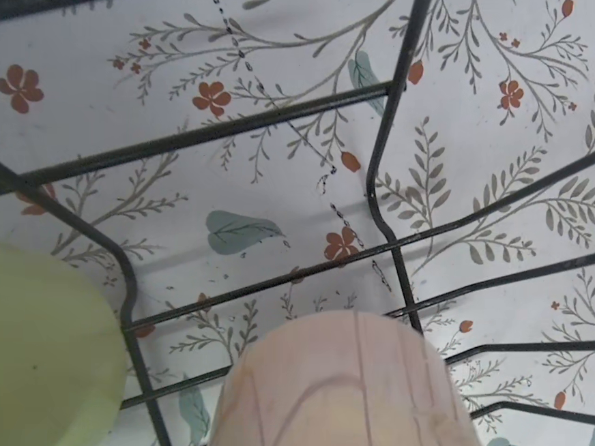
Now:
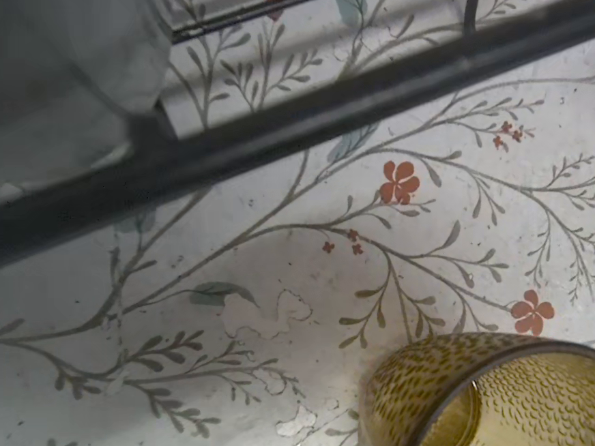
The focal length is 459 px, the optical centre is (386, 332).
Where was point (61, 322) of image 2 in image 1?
out of view
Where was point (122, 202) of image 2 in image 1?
out of view
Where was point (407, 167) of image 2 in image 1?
out of view
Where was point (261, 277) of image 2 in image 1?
out of view
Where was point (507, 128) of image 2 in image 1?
out of view
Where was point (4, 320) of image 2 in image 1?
out of view
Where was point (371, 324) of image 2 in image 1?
out of view
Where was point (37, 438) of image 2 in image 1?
out of view
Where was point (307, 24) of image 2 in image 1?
out of view
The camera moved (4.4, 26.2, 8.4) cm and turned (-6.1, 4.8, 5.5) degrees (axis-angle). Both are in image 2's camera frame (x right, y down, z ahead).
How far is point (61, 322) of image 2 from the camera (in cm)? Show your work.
In image 1: out of view, so can't triangulate
Depth ≈ 14.6 cm
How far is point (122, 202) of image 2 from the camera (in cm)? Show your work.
In image 1: out of view, so can't triangulate
Depth ≈ 14.6 cm
